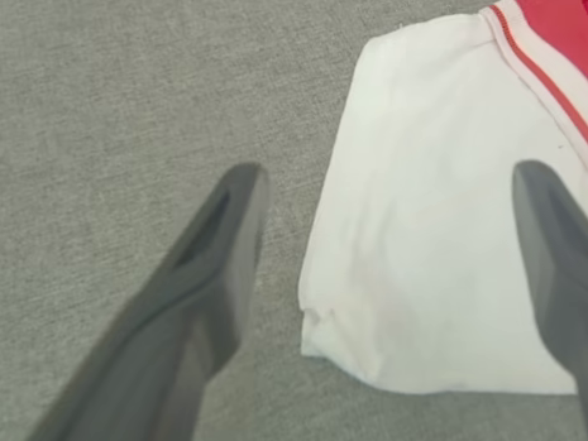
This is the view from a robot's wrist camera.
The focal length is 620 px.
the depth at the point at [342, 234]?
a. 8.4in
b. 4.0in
a

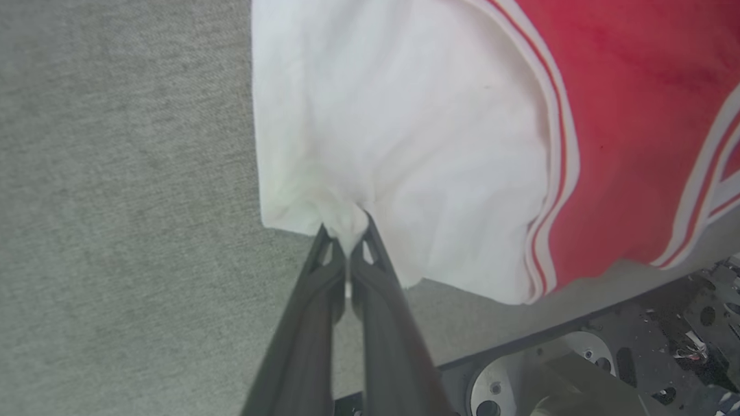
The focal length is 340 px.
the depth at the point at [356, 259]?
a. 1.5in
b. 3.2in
b

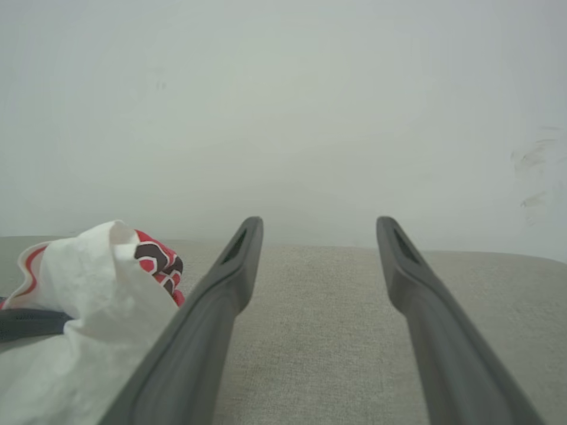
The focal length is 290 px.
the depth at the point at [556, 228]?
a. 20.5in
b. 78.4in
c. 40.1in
a

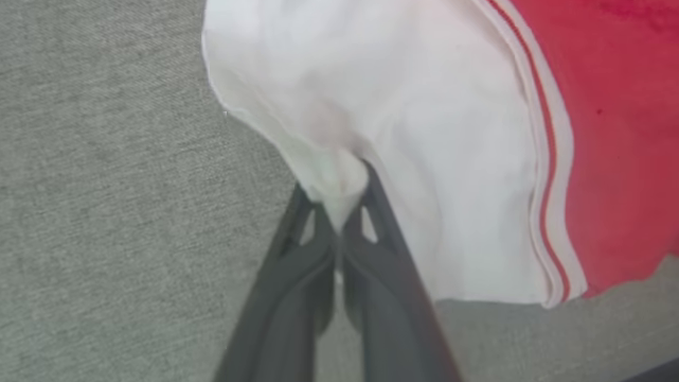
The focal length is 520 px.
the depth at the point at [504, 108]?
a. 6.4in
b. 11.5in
a

